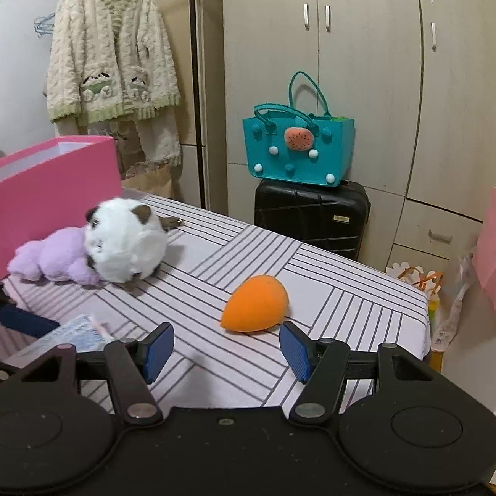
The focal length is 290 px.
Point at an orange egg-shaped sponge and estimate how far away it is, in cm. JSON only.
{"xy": [255, 304], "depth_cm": 19.8}
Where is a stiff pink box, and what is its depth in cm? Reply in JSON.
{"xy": [20, 198], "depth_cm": 25.6}
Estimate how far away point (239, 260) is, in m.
0.290
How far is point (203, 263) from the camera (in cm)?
28.5
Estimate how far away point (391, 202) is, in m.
0.856
